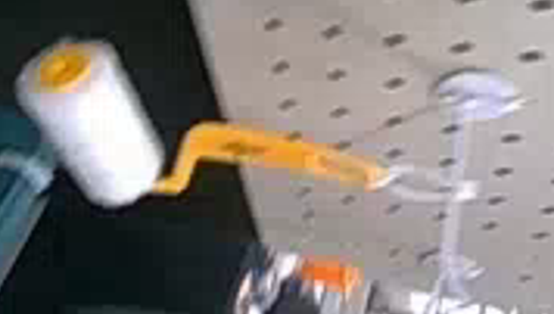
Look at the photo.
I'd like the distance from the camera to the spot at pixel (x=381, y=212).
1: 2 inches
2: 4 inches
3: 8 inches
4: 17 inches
4
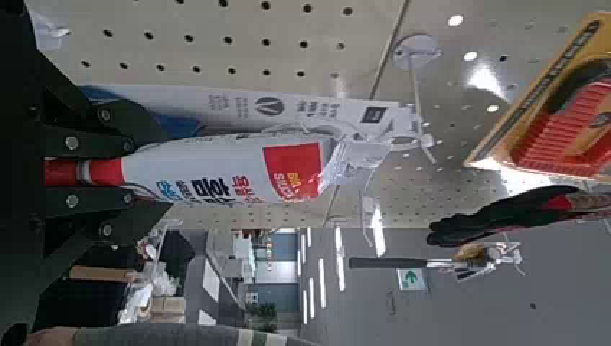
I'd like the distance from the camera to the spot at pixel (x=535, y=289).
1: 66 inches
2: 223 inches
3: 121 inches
1
